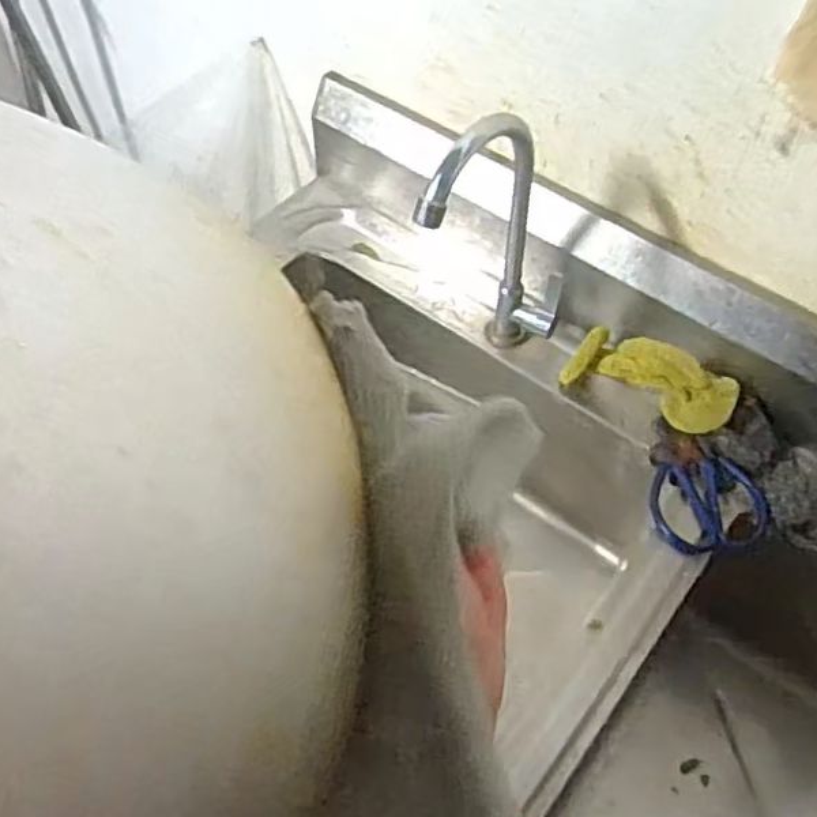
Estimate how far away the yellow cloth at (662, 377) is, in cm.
83.2
